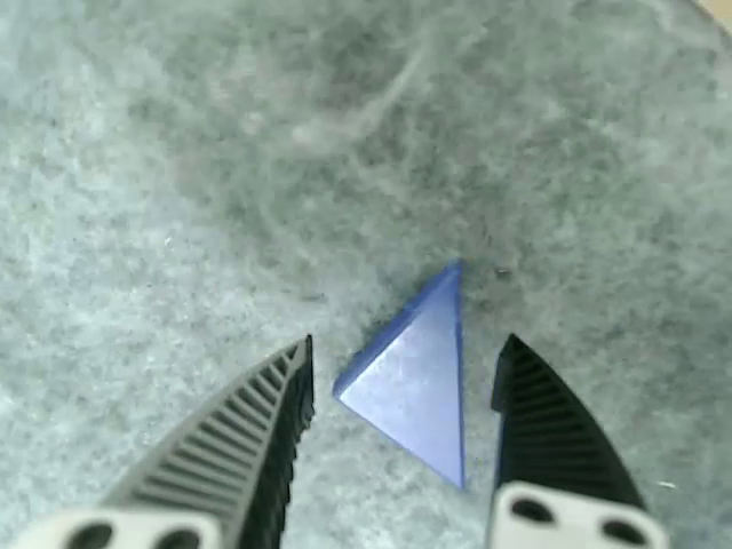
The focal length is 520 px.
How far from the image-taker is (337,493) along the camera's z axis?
0.524 feet

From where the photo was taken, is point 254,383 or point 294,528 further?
point 294,528

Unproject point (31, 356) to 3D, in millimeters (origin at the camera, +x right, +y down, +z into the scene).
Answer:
(-86, 24, 139)

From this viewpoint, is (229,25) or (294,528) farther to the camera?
(294,528)

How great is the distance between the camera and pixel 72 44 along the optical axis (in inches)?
4.39

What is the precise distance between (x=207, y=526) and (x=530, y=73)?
4.16 inches

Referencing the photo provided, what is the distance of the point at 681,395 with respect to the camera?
0.482 ft

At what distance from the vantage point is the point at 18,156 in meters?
0.119

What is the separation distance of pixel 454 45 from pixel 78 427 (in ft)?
0.466

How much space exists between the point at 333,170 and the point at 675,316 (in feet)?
0.318

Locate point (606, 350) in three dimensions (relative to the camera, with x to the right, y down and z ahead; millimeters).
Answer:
(68, 22, 141)

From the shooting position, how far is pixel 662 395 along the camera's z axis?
14.7 centimetres

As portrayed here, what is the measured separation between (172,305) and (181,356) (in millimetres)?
15

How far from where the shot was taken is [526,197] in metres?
0.124

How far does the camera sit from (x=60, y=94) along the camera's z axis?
11.5cm

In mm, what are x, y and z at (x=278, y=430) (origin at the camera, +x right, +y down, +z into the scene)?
(-14, 30, 95)

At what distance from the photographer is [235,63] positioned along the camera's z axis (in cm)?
11.3

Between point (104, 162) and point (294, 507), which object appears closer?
point (104, 162)

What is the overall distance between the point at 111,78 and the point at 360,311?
7.9 centimetres

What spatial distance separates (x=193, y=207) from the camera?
0.124m

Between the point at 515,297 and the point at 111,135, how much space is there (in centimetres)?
10.5
